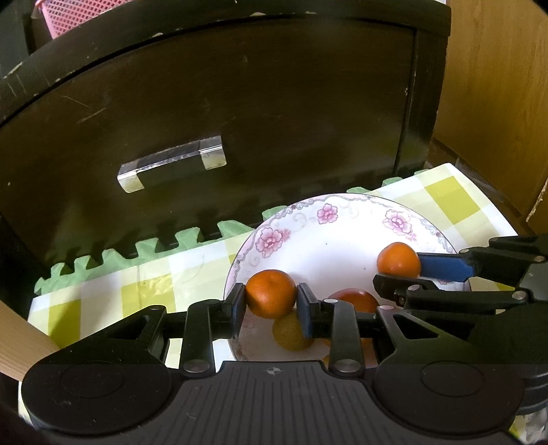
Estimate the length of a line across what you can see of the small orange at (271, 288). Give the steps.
Actual size ≈ 2.8 cm
Opposite edges: (271, 269), (271, 318)
Size in pixels = 318 - 269 = 49 px
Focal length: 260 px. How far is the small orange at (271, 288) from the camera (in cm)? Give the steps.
Distance = focal length * actual size / size in pixels = 260 * 2.8 / 49 = 14.9 cm
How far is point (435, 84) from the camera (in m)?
0.190
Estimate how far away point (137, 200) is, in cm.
21.4
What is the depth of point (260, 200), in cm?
25.2
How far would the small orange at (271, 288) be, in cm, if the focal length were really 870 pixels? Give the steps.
Distance = focal length * actual size / size in pixels = 870 * 2.8 / 49 = 49.7 cm
